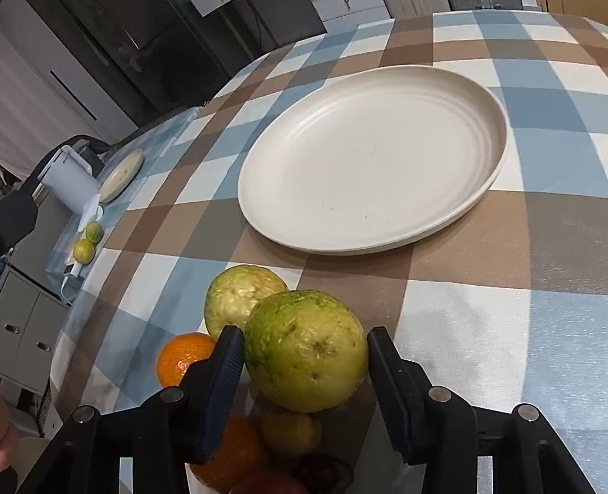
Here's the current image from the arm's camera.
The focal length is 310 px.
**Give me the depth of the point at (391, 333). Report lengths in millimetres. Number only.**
150

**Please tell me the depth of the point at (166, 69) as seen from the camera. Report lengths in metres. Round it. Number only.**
2.12

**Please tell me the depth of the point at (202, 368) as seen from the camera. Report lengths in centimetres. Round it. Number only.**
9

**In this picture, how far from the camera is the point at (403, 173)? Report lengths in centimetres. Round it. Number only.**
20

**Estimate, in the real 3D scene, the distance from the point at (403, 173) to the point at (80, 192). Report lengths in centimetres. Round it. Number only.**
115

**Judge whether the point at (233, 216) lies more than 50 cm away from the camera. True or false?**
False

